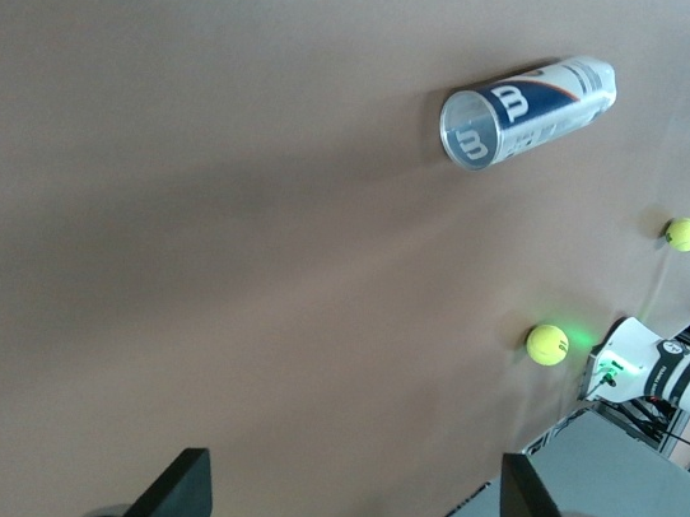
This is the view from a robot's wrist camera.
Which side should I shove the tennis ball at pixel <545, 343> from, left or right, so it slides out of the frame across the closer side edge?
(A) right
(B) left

(B) left

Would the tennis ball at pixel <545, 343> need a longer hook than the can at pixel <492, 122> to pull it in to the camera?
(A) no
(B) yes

(B) yes

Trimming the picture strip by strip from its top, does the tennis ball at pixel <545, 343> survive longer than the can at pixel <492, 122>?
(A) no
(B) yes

(B) yes

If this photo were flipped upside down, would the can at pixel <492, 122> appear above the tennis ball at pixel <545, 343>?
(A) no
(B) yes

(A) no

